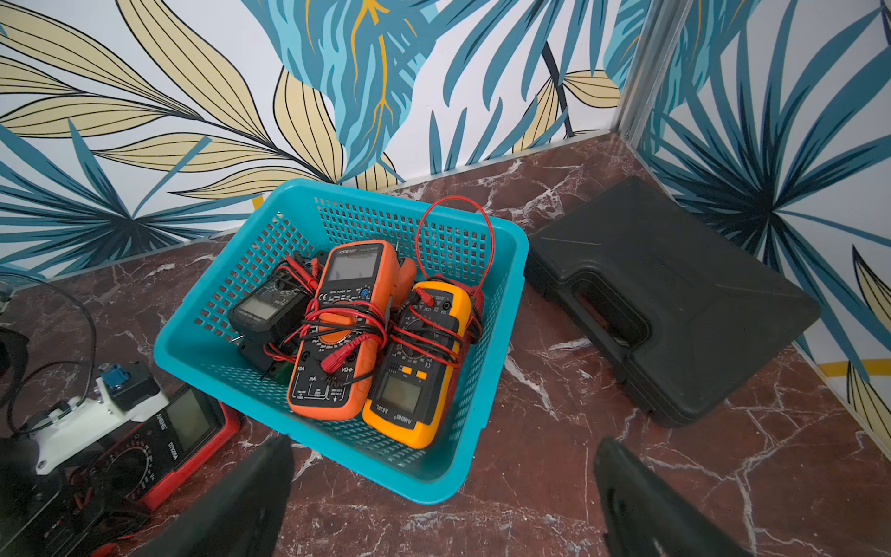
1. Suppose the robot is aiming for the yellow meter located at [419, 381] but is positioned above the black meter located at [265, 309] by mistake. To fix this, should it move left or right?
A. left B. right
B
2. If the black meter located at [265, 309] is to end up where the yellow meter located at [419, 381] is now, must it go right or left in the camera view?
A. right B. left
A
